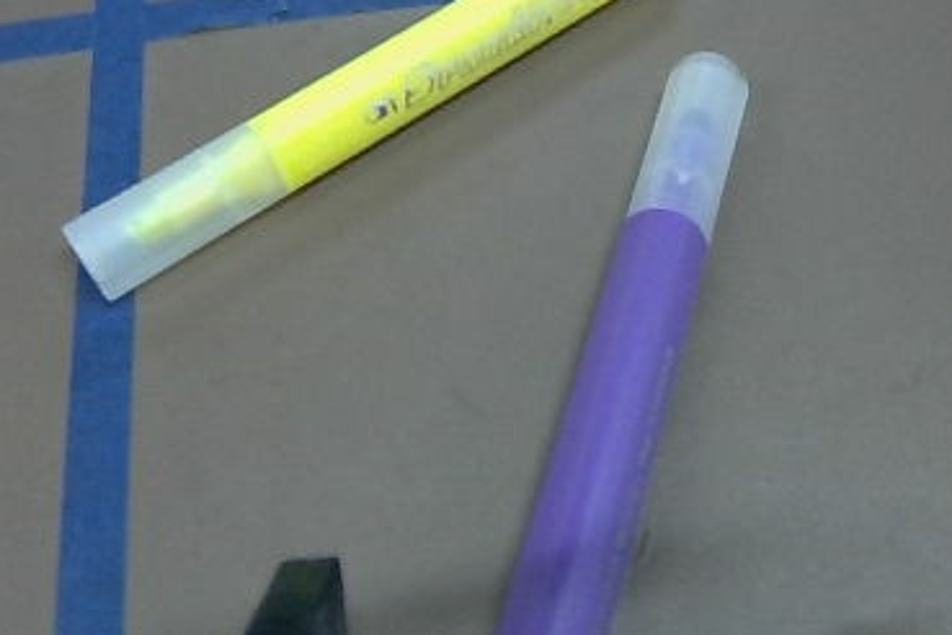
Query: If we only count the gripper's forward direction, how far is the yellow pen at pixel (385,91) from the fingertips in mm? Answer in JSON.
Result: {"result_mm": 61}
Query: how far ahead of the gripper tips is the purple pen at pixel (604,491) along its axis
[mm] Answer in JSON.
Result: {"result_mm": 19}
Query: wrist cam: the purple pen at pixel (604,491) above or below the jaws' center line, how far
[mm] Answer in JSON. Count down as positive.
Result: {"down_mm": -6}
Query: Move the end effector until it points at the yellow pen at pixel (385,91) — how far in each direction, sideways and vertical in mm? Answer in JSON. Positive means right and down.
Result: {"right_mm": -48, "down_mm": -64}
